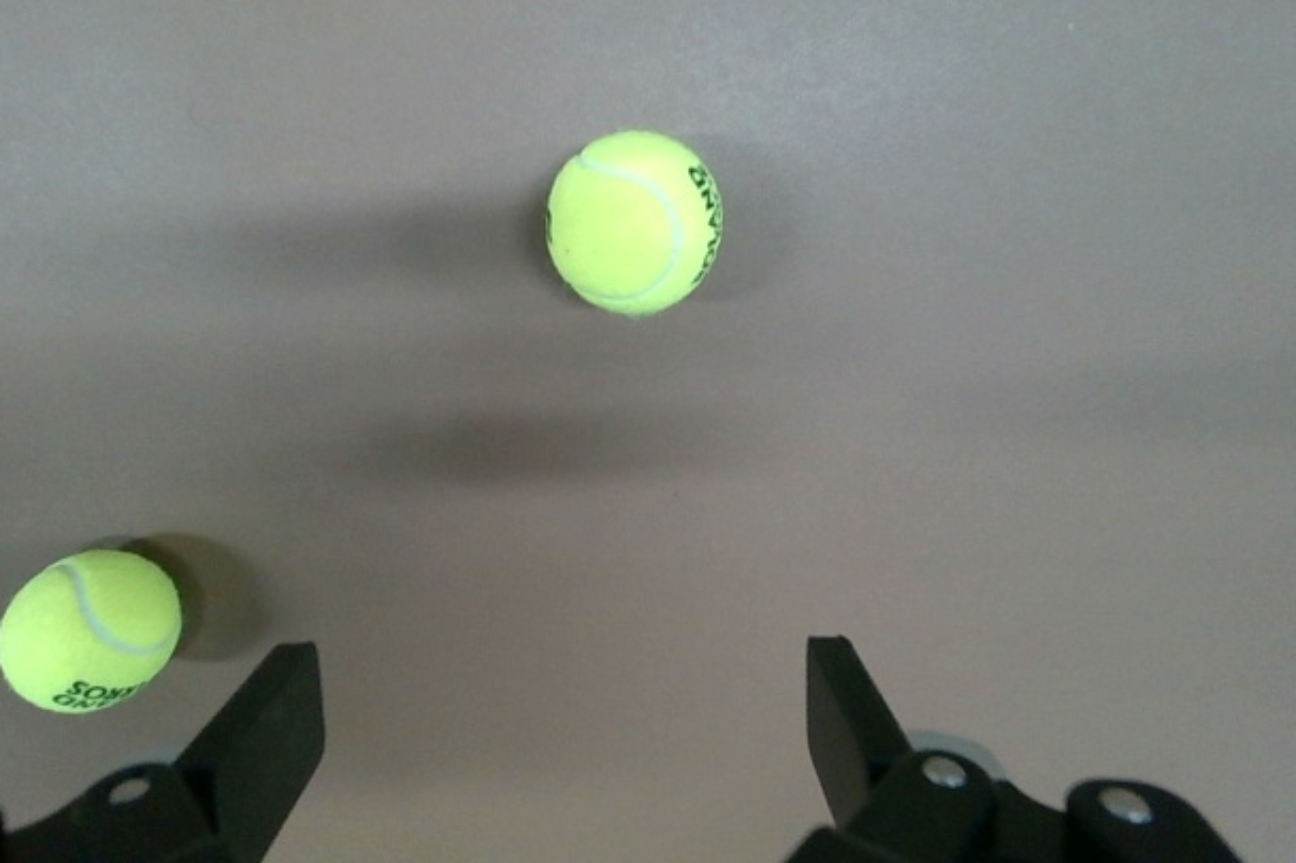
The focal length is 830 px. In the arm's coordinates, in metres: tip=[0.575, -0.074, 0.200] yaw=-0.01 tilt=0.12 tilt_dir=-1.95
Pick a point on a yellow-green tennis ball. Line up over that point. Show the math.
Yellow-green tennis ball: pixel (636, 207)
Where the gripper would land: (609, 385)
Gap right in the image ≈ 0.012 m
Gap up in the image ≈ 0.080 m
Image right, in the arm's axes = (cos(yaw), sin(yaw)) = (cos(-0.01), sin(-0.01)) = (1.000, -0.010)
Image up, in the arm's axes = (-sin(yaw), cos(yaw)) = (0.010, 1.000)
Move = gap right * image right + gap up * image up = 0.012 * (1.000, -0.010) + 0.080 * (0.010, 1.000) = (0.013, 0.080) m
Target = tip + move = (0.575, -0.074) + (0.013, 0.080) = (0.588, 0.006) m
Distance to move = sqrt(0.013^2 + 0.080^2) = 0.081 m
Lined up to begin with (within 0.02 m)? 0.081 >= 0.02, so no
